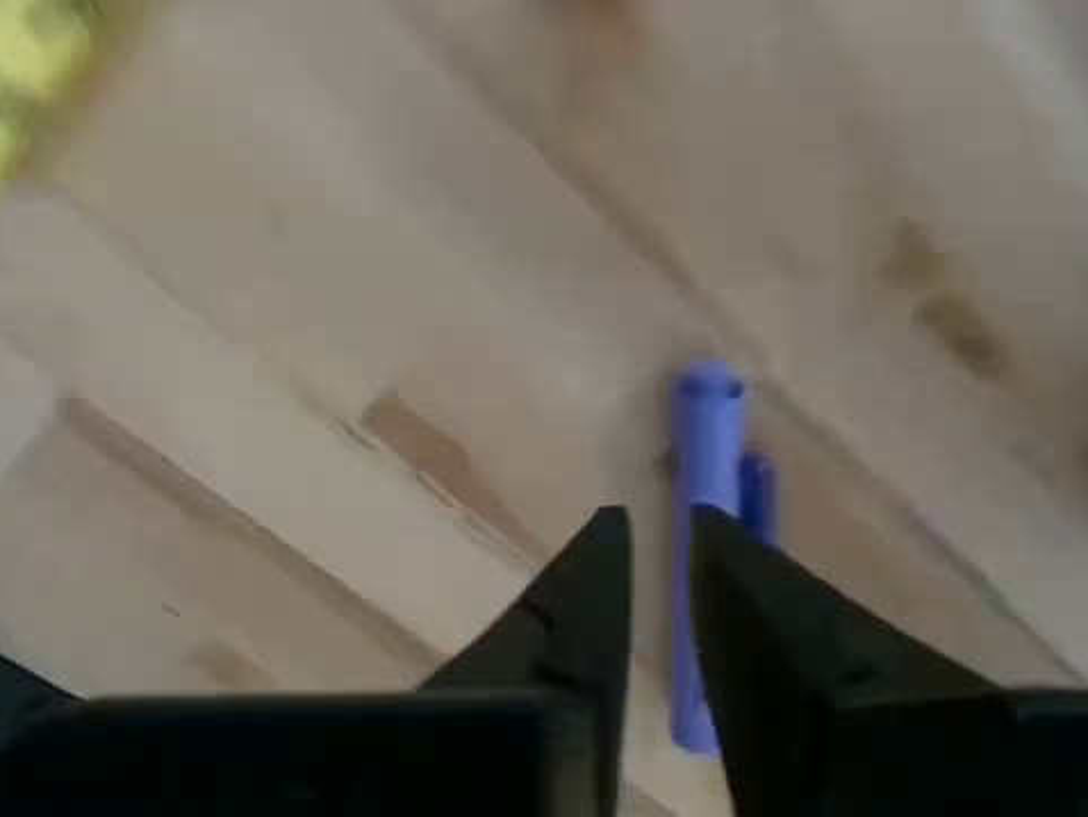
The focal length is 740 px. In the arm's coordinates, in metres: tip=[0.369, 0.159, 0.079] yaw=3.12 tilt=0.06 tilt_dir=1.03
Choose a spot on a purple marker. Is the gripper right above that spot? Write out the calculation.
Purple marker: pixel (709, 406)
Going straight down, the gripper lands at: (647, 347)
Offset right in the image ≈ 0.014 m
Offset up in the image ≈ -0.011 m
Image right, in the arm's axes = (cos(yaw), sin(yaw)) = (cos(3.12), sin(3.12)) = (-1.000, 0.022)
Image up, in the arm's axes = (-sin(yaw), cos(yaw)) = (-0.022, -1.000)
Move = offset right × image right + offset up × image up = 0.014 × (-1.000, 0.022) + (-0.011) × (-0.022, -1.000) = (-0.014, 0.011) m
Target = tip + move = (0.369, 0.159) + (-0.014, 0.011) = (0.355, 0.170) m
Length of the move = √((-0.014)² + 0.011²) = 0.018 m
Lined up (within 0.02 m)? 0.018 < 0.02, so yes
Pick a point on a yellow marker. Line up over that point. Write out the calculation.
Yellow marker: pixel (12, 55)
Going straight down, the gripper lands at: (647, 347)
Offset right in the image ≈ -0.127 m
Offset up in the image ≈ 0.066 m
Image right, in the arm's axes = (cos(yaw), sin(yaw)) = (cos(3.12), sin(3.12)) = (-1.000, 0.022)
Image up, in the arm's axes = (-sin(yaw), cos(yaw)) = (-0.022, -1.000)
Move = offset right × image right + offset up × image up = -0.127 × (-1.000, 0.022) + 0.066 × (-0.022, -1.000) = (0.126, -0.069) m
Target = tip + move = (0.369, 0.159) + (0.126, -0.069) = (0.495, 0.090) m
Length of the move = √(0.126² + (-0.069)²) = 0.144 m
Already lined up (within 0.02 m)? 0.144 ≥ 0.02, so no
